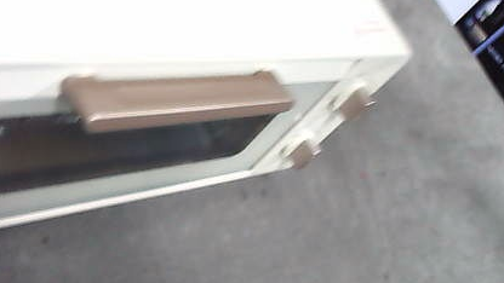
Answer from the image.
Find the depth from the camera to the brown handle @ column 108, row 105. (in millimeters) 253mm.
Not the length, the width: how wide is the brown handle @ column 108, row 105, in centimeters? Around 2.5cm across.
